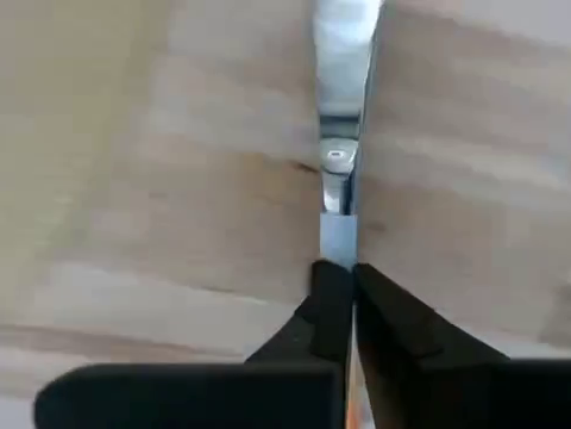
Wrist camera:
The direct distance between the blade at x=339, y=72 and pixel x=528, y=342 works out to 10.9 centimeters.
The direct distance between pixel x=143, y=279 and pixel x=378, y=375 works out to 8.0 centimeters.
Between pixel x=384, y=337 and pixel x=7, y=410, the distance is 15.2 centimeters.
Judging by eye, the blade at x=339, y=72 is 9.5 centimeters from the camera.
Out of pixel x=378, y=375 and pixel x=528, y=342, closest to the camera is pixel x=378, y=375.
In the depth comparison of pixel x=7, y=410 and pixel x=143, y=279, the closer one is pixel x=143, y=279.
The distance between the lens and pixel x=546, y=55 is 9.2 centimeters.
The estimated depth of pixel x=117, y=355 from the camera is 13.7 centimeters.
